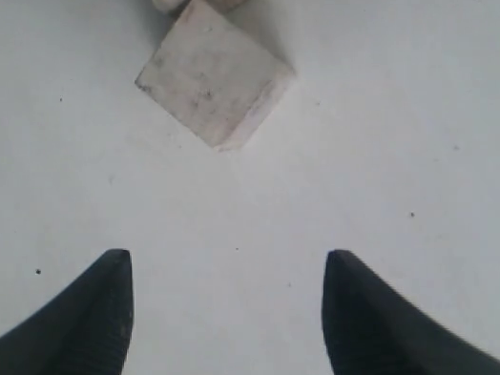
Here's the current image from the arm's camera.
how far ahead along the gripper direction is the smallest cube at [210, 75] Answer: 5.1 centimetres
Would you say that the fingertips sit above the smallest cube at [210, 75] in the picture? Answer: no
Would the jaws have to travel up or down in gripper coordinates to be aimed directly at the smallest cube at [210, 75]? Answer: up
